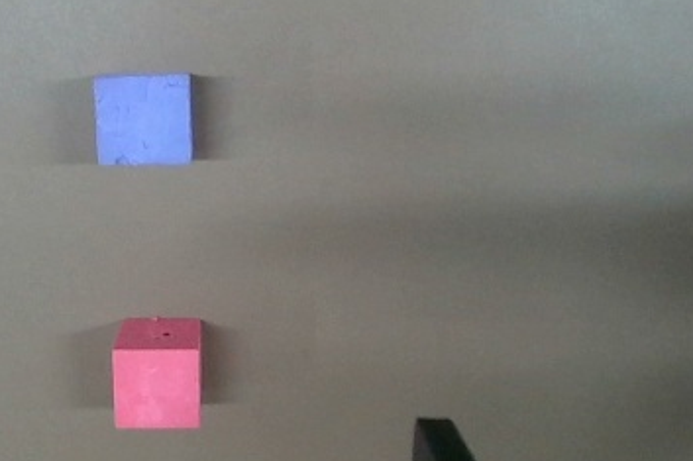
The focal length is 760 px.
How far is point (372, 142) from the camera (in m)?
0.565
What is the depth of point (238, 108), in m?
0.558
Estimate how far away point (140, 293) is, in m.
0.578
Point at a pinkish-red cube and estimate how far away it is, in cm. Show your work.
Pixel: (158, 373)
Opposite edges: (157, 318), (157, 428)
Apparent size = 428 - 318 = 110 px
Actual size ~ 7.9 cm
Depth = focal length * actual size / apparent size = 760 * 7.9 / 110 = 54.6 cm
